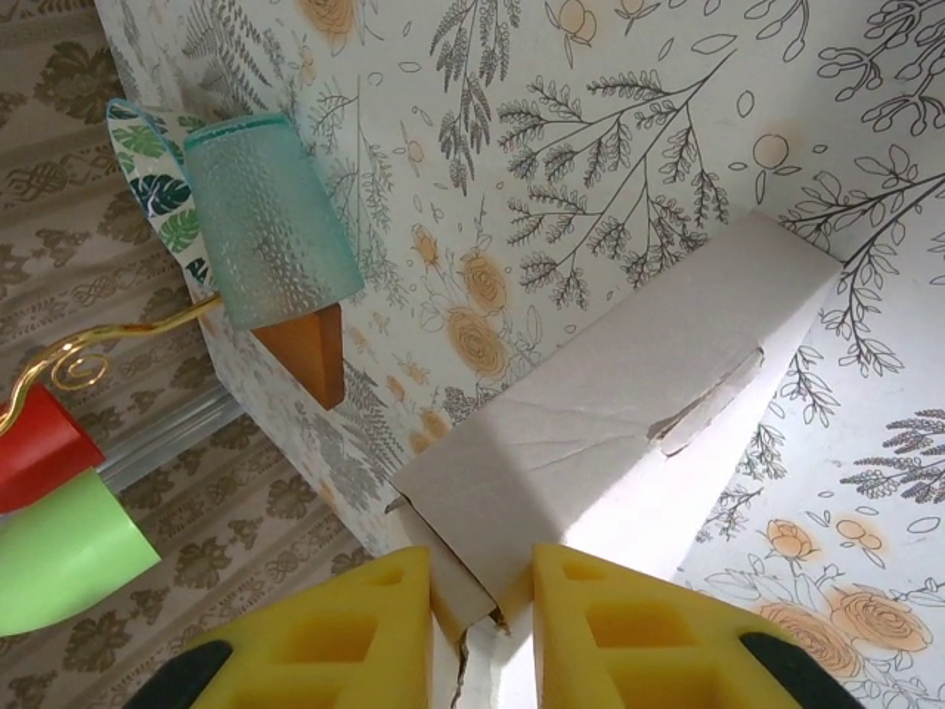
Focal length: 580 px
If the gripper picked up the paper box seen at (606, 457), would it bring it closer to the camera or farther from the camera to place it at the teal textured cup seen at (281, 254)?
[A] farther
[B] closer
A

Suppose the fingers open to 0.11 metres. Is the teal textured cup narrow enough to slip between them?
[A] Yes
[B] No
A

Regarding the picture, is the leaf-pattern bowl seen at (133, 136) down or up from the teal textured cup?
[A] down
[B] up
B

The teal textured cup is fixed in place; which horizontal direction should the paper box seen at (606, 457) be shifted to reach it?
[A] right
[B] left
B

The leaf-pattern bowl seen at (133, 136) doesn't move. Which way, right or left, does the teal textured cup need to travel in the image to reach it?
[A] right
[B] left
B

